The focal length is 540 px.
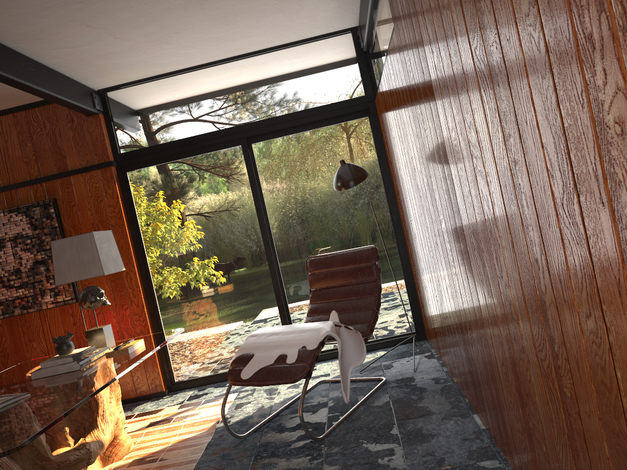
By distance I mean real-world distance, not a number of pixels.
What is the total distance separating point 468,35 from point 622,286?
0.85m

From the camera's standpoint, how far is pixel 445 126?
6.57ft

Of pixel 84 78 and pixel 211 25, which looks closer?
pixel 211 25

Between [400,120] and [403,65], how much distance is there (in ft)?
1.80

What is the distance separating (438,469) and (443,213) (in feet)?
3.59

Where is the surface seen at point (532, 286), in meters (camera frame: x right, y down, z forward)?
(0.57, 0.13, 1.40)

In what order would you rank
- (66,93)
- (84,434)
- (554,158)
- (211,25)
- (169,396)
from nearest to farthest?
(554,158), (84,434), (211,25), (66,93), (169,396)

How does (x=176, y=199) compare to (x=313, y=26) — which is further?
(x=176, y=199)

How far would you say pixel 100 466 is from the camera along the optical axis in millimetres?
3133

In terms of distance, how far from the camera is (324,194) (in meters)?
4.45

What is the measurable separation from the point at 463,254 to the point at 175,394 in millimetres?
3095

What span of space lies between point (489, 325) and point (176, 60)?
3239mm

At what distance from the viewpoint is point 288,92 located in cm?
439

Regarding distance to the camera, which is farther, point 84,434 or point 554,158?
point 84,434

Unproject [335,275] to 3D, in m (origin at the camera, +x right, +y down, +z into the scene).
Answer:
(0.16, 0.29, 3.87)

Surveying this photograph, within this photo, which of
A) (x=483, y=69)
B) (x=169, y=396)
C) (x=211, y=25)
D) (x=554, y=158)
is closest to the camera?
(x=554, y=158)

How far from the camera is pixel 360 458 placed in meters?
2.55

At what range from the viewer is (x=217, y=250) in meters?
4.48

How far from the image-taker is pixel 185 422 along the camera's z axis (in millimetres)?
3612

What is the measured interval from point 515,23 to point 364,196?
3306 millimetres

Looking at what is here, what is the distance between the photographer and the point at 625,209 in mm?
854

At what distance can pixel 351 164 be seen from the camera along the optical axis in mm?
3762

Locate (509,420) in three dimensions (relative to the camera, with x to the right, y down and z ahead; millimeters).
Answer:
(731, 694, 2029)
